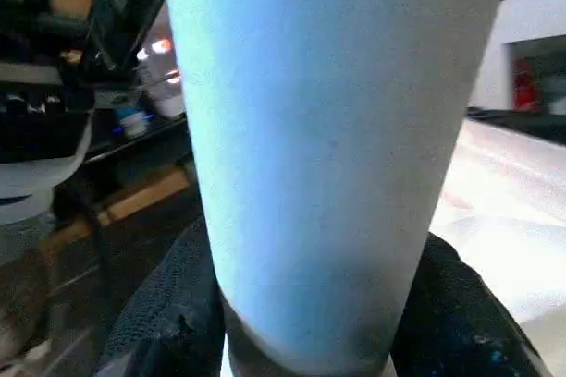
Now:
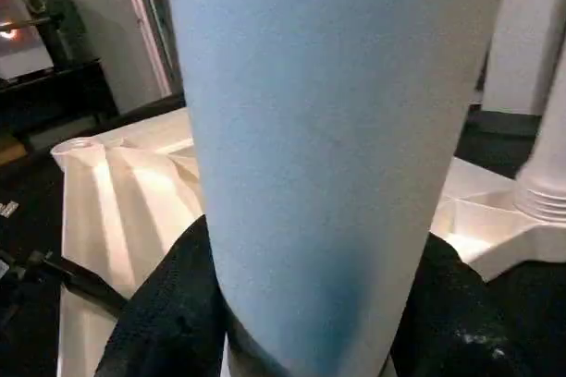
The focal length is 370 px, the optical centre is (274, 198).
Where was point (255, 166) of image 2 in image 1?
moved
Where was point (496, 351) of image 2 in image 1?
on the gripper
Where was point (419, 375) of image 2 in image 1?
on the gripper
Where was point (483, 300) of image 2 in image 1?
on the gripper
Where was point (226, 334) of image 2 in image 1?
on the gripper
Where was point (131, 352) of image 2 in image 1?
on the gripper
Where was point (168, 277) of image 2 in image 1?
on the gripper
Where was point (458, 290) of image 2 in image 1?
on the gripper
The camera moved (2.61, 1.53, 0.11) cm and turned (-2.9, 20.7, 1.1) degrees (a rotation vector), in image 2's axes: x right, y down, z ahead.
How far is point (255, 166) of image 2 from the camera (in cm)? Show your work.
Match in image 1: it moved, so can't triangulate
Depth ~ 5.2 cm
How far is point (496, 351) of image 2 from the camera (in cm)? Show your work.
Match in image 1: it moves with the camera, so can't triangulate
Depth ~ 5.7 cm
